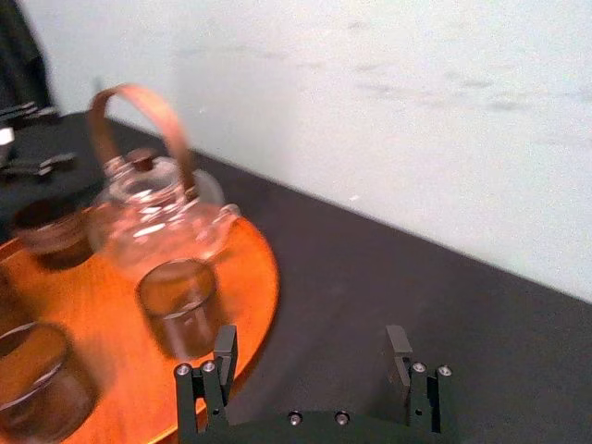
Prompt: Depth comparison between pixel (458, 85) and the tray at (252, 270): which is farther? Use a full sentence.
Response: Of the two, pixel (458, 85) and the tray at (252, 270), the farther is the tray at (252, 270).

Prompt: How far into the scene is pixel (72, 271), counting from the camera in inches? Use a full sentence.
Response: The distance from the camera to pixel (72, 271) is 15.7 in.

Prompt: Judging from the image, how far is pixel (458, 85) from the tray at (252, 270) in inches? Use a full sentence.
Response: The Euclidean distance from pixel (458, 85) to the tray at (252, 270) measures 10.8 in.

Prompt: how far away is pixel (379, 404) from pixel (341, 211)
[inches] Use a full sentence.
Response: The actual distance between pixel (341, 211) and pixel (379, 404) is close to 10.3 in.

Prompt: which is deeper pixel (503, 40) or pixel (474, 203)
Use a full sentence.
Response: Of pixel (503, 40) and pixel (474, 203), the more remote from the camera is pixel (474, 203).

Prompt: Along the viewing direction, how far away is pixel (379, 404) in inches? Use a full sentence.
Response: From the viewpoint of this photo, pixel (379, 404) is 10.8 in away.

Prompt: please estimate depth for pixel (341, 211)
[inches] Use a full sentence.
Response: Seen from the camera, pixel (341, 211) lies at a depth of 19.1 in.

